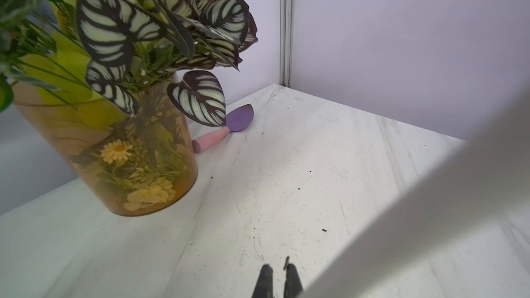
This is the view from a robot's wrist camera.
From the fingertips, the distance to the plant located at x=123, y=33 comes to 6.9 inches.
To be in line with the spatula located at x=239, y=118, the fingertips should slide 4.0 inches to the left.
Moving straight along its axis, the tool tip reaches the level of the spatula located at x=239, y=118 after 16.5 inches.
